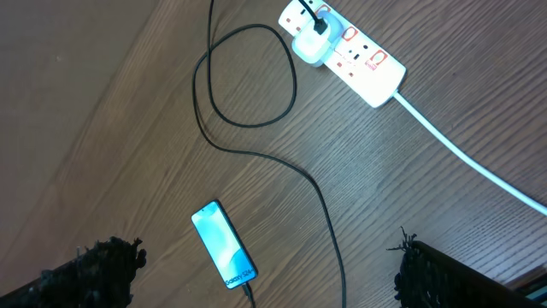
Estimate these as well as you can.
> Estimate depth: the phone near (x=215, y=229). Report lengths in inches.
Its depth is about 20.6 inches.
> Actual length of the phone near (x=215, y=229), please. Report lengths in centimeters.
Probably 15.9 centimeters.
